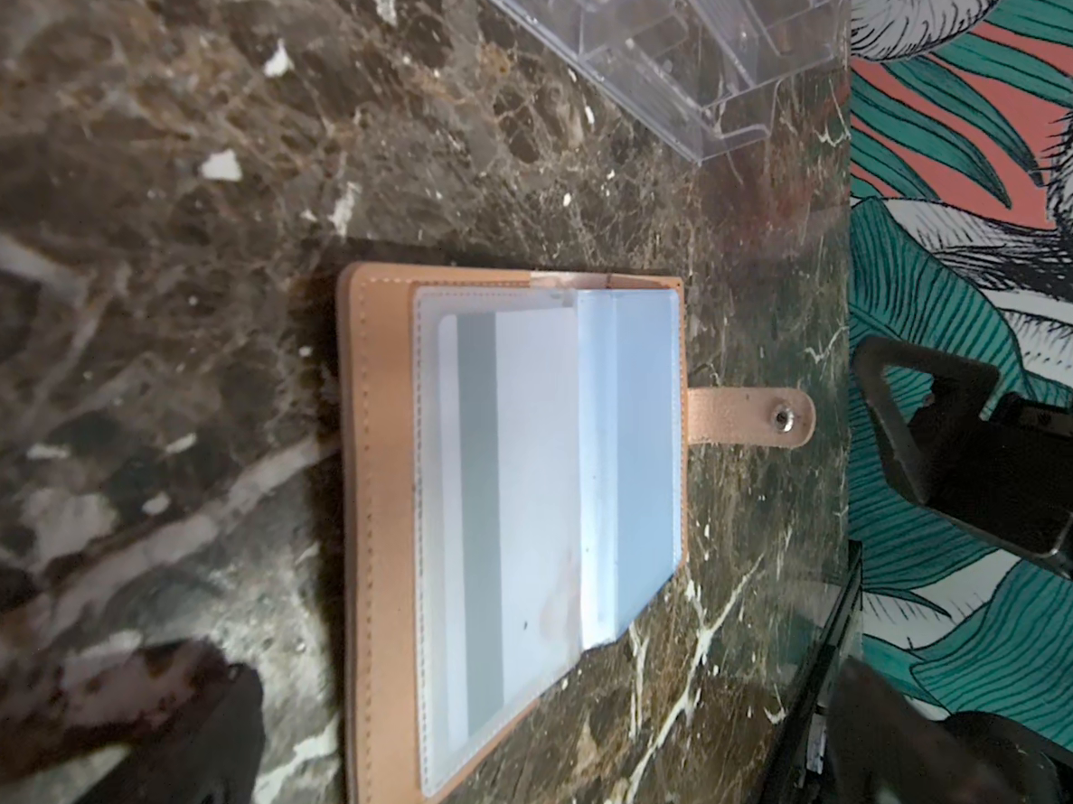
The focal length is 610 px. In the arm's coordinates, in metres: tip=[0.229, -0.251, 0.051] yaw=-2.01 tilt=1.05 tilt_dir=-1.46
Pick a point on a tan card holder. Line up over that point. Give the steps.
Tan card holder: at (727, 416)
Where the gripper would land: (380, 643)
Error right in the image ≈ 0.169 m
Error up in the image ≈ 0.026 m
Image right, in the arm's axes = (cos(yaw), sin(yaw)) = (cos(-2.01), sin(-2.01)) = (-0.425, -0.905)
Image up, in the arm's axes = (-sin(yaw), cos(yaw)) = (0.905, -0.425)
Move = error right × image right + error up × image up = 0.169 × (-0.425, -0.905) + 0.026 × (0.905, -0.425) = (-0.048, -0.164) m
Goal = tip + move = (0.229, -0.251) + (-0.048, -0.164) = (0.181, -0.415) m
Distance to move = √((-0.048)² + (-0.164)²) = 0.171 m
Lined up before the move (within 0.02 m)? 0.171 ≥ 0.02, so no
